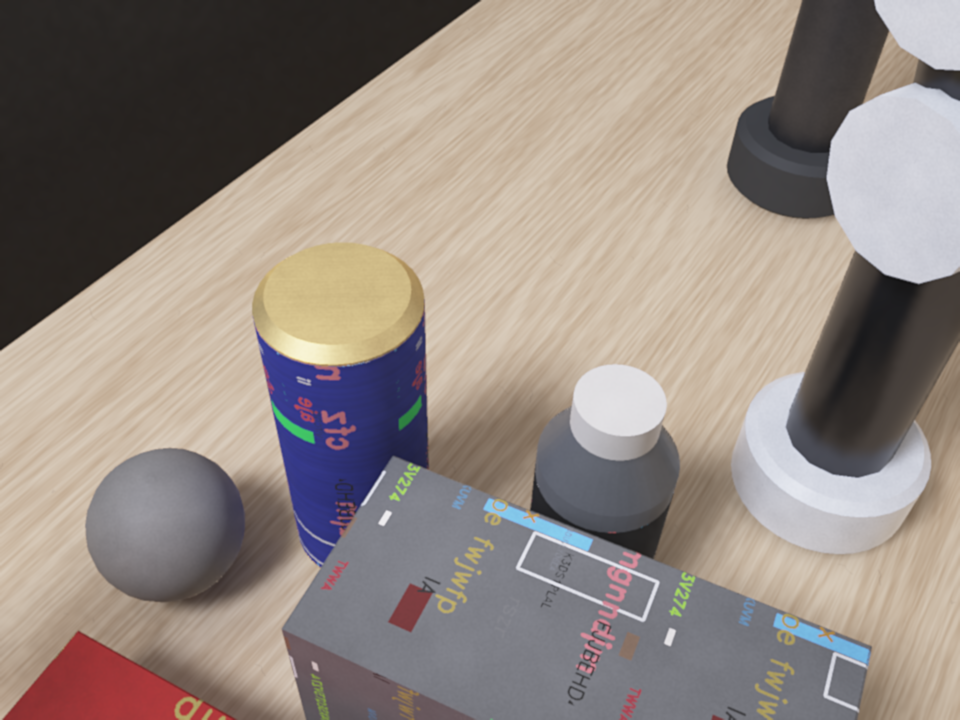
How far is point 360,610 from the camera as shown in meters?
0.27

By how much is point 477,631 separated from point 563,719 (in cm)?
3.3

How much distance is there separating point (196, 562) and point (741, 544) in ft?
0.70

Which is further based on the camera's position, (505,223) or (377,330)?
(505,223)

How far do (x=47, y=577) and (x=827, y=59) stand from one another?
16.61 inches

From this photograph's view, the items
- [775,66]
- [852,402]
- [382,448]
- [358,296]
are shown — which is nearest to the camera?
[358,296]

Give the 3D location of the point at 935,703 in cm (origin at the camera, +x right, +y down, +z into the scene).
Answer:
(16.6, 12.5, 35.8)

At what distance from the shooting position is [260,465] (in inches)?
16.57

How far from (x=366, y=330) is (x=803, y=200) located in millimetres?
321

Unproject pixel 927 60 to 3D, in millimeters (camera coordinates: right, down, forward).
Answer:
(119, -79, 261)

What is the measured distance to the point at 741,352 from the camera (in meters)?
0.47

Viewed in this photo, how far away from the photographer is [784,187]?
523 millimetres

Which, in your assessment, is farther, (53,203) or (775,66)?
(775,66)

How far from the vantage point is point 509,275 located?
1.651 feet

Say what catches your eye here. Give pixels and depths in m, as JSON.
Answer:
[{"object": "bottle", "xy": [609, 460], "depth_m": 0.320}]

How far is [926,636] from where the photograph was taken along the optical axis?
37.6 centimetres

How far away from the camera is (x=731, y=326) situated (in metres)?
0.48

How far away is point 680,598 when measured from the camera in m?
0.28
